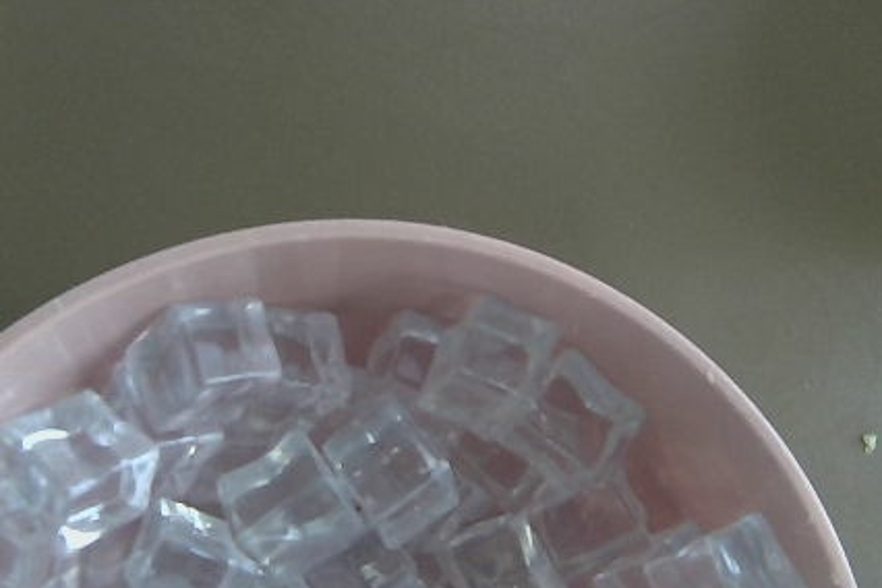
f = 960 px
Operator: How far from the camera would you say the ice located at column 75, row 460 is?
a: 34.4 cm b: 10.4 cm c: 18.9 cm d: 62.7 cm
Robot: c
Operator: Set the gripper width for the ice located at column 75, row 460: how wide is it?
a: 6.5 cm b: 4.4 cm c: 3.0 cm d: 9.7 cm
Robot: c
